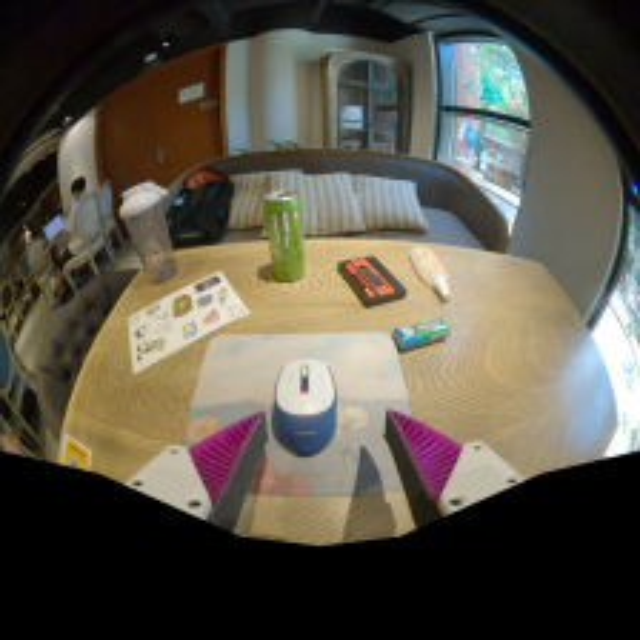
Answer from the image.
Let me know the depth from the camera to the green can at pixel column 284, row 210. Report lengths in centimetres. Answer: around 34.6 cm
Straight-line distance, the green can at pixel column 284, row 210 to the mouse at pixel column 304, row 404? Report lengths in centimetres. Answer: around 27.3 cm
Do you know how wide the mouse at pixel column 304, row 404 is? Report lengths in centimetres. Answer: around 5.9 cm
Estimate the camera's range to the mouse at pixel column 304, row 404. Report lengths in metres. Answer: around 0.233 m
